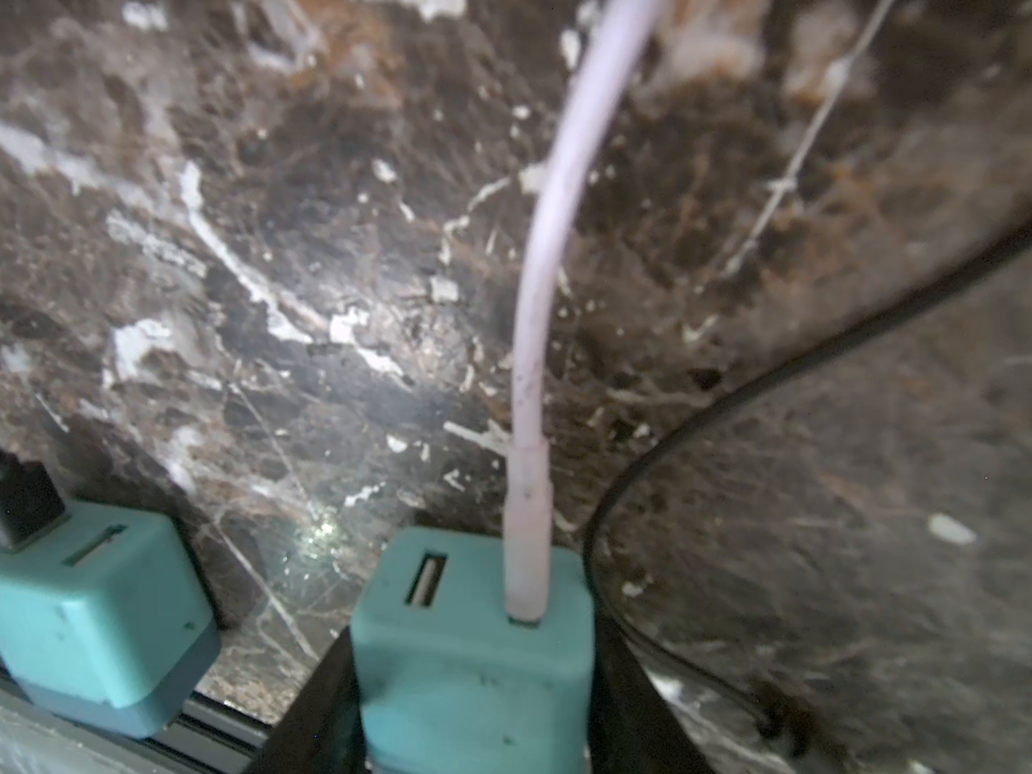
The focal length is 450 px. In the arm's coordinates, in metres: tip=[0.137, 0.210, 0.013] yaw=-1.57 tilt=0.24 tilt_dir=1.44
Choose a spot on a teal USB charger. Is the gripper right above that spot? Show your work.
Teal USB charger: pixel (473, 686)
Going straight down, the gripper lands at: (480, 645)
Error right in the picture: about 0.003 m
Error up in the picture: about 0.016 m, after correcting for the viewing angle (in raw pixels, the point is below the landing spot)
Picture right, in the arm's axes = (cos(yaw), sin(yaw)) = (cos(-1.57), sin(-1.57)) = (0.001, -1.000)
Picture up, in the arm's axes = (-sin(yaw), cos(yaw)) = (1.000, 0.001)
Move = error right * picture right + error up * picture up = 0.003 * (0.001, -1.000) + 0.016 * (1.000, 0.001) = (0.016, -0.003) m
Goal = tip + move = (0.137, 0.210) + (0.016, -0.003) = (0.153, 0.207) m
Length of the move = sqrt(0.016^2 + (-0.003)^2) = 0.016 m
Lined up (within 0.02 m)? 0.016 < 0.02, so yes
